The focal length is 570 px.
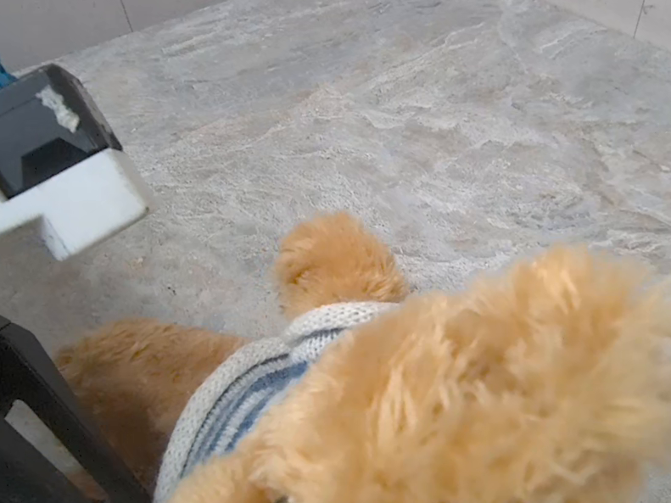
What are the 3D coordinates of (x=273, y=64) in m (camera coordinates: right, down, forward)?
(-0.055, -0.172, 0.597)

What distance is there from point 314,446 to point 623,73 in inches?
21.70

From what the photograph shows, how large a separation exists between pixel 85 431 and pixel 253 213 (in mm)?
239

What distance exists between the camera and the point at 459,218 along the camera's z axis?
41.3 centimetres

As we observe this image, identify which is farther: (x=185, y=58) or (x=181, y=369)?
(x=185, y=58)

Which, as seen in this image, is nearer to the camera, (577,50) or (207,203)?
(207,203)

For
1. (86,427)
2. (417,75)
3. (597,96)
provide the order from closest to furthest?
(86,427) → (597,96) → (417,75)

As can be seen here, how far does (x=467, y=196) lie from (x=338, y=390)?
1.134 feet

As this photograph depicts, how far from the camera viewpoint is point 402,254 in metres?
0.396

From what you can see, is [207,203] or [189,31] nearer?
[207,203]

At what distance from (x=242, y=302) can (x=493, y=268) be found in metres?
0.165

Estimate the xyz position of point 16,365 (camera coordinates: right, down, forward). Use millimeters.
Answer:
(-106, 37, 215)

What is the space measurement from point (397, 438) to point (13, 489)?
132 millimetres

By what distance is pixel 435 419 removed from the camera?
0.290 ft

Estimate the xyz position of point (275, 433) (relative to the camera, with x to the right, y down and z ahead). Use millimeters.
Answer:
(-11, 33, 113)

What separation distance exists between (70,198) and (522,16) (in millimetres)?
586

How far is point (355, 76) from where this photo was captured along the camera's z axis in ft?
1.863

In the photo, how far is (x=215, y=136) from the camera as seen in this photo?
0.516 m

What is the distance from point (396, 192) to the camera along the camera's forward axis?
0.440m

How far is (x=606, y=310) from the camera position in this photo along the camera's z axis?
8.6 cm

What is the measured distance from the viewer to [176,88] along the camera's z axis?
1.888ft

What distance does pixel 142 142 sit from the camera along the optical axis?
52.0 cm

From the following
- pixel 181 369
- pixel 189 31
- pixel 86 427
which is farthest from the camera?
pixel 189 31
